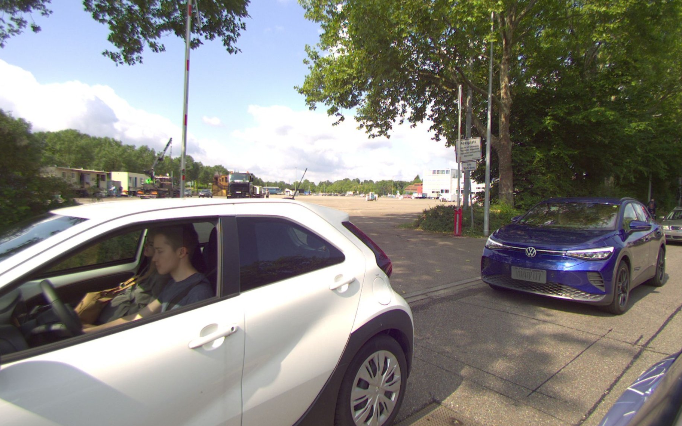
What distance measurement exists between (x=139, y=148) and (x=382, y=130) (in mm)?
68678

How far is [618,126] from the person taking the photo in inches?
694

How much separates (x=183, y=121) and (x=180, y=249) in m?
4.89

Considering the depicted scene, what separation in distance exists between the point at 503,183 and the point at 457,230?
5577 millimetres

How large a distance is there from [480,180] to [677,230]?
8784 millimetres

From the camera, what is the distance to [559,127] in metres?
18.0

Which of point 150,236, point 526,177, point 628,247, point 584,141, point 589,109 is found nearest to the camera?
point 150,236

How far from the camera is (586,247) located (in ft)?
16.0

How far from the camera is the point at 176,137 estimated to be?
22.6 ft

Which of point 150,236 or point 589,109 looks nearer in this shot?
point 150,236

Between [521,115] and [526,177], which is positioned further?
[521,115]

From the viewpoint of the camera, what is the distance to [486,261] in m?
5.91

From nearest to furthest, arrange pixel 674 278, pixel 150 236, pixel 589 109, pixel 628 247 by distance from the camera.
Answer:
pixel 150 236 < pixel 628 247 < pixel 674 278 < pixel 589 109

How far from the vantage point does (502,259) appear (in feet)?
18.2

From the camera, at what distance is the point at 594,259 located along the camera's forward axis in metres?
4.82

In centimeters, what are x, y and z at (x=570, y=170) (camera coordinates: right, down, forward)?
(1320, -235, 2125)

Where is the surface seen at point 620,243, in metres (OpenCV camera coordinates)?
(3.70, 0.39, 4.93)

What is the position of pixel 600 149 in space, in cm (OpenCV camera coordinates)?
(1374, -323, 1958)

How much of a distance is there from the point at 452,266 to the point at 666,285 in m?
3.72

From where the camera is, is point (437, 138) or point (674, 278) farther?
point (437, 138)

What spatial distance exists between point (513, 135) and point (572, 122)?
361 cm

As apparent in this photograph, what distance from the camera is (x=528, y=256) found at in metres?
5.29

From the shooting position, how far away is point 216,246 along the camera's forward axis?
3.11 m
